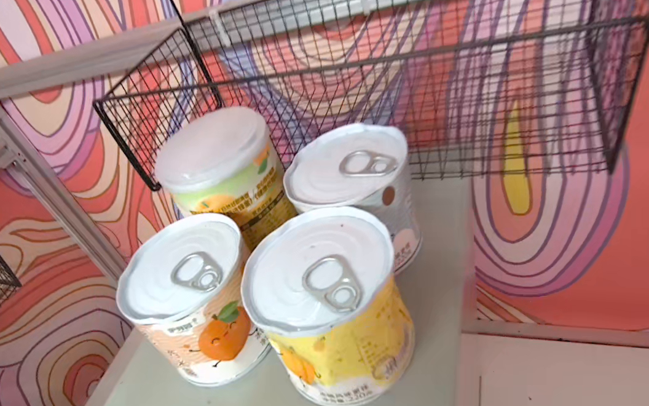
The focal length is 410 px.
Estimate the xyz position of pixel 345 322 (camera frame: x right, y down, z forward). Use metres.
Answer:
(0.008, 0.047, 0.167)

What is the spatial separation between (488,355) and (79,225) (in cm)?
74.5

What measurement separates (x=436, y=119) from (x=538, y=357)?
33.3cm

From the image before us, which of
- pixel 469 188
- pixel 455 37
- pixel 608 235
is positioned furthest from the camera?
pixel 608 235

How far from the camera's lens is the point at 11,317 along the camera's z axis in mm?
668

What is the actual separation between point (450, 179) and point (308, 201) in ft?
0.407

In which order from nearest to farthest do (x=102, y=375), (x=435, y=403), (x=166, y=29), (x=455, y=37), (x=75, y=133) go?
(x=435, y=403) → (x=455, y=37) → (x=166, y=29) → (x=75, y=133) → (x=102, y=375)

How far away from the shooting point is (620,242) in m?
0.495

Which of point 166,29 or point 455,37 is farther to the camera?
point 166,29

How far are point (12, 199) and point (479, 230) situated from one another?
29.36 inches

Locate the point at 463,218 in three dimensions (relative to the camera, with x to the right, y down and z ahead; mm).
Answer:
(91, 11, 276)

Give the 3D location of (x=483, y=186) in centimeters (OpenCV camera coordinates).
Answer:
(19.1, -1.5, 51.2)

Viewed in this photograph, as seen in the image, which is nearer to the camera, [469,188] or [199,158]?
[199,158]

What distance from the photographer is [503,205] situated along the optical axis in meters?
0.517

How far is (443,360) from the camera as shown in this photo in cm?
20.5

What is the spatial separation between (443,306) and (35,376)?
0.783 m

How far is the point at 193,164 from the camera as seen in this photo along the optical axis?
0.821 ft

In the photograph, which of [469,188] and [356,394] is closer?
[356,394]

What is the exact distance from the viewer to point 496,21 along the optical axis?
1.349 ft

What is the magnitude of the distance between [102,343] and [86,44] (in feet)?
1.852

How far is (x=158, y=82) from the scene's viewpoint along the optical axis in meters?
0.536

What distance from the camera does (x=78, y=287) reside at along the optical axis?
781mm

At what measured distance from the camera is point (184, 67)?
49.4 cm
